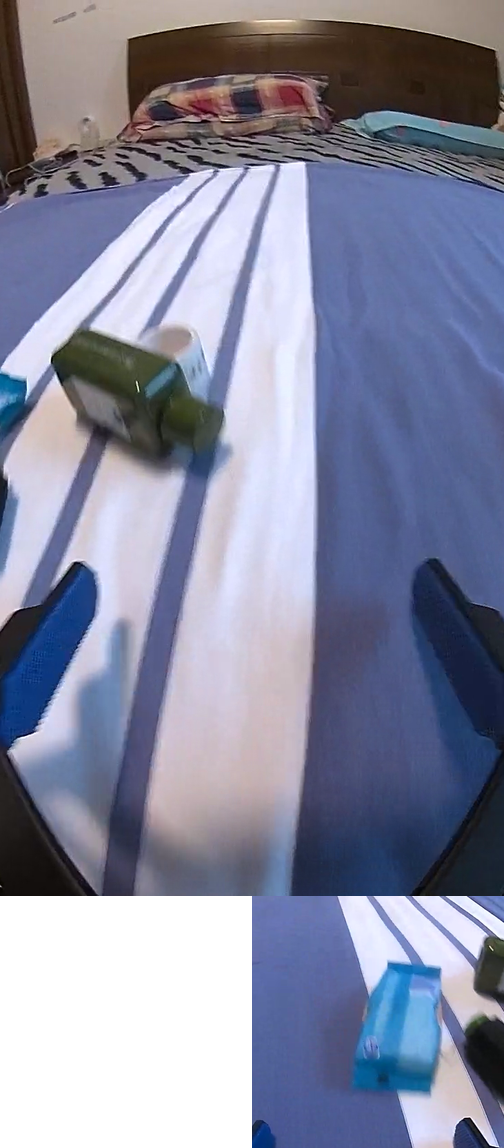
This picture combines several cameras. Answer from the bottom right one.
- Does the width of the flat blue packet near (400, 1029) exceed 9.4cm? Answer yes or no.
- No
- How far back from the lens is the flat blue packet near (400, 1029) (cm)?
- 14.0cm
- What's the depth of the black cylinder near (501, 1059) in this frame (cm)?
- 12.6cm
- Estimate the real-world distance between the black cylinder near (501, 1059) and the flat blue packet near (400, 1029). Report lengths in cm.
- 5.5cm
